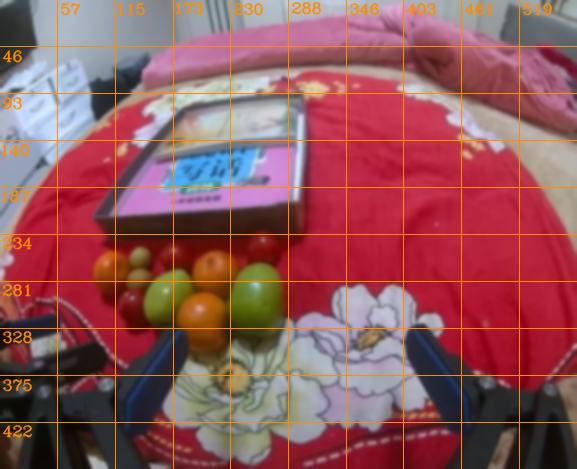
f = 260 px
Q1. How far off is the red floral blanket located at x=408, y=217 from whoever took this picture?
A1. 8.5 inches

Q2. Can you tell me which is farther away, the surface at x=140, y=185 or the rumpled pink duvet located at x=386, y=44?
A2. the rumpled pink duvet located at x=386, y=44

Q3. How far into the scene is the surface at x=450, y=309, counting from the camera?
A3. 6.1 inches

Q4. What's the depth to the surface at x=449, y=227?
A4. 7.8 inches

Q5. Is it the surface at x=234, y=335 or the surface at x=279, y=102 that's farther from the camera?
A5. the surface at x=279, y=102

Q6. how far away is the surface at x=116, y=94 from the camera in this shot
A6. 50.8 inches

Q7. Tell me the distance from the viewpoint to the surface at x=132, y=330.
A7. 7.5 inches

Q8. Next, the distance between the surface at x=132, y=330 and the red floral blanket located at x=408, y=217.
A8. 10.5 inches

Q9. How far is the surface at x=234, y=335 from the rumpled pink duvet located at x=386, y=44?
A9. 33.3 inches

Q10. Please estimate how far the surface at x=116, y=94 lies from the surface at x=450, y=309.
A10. 78.2 inches

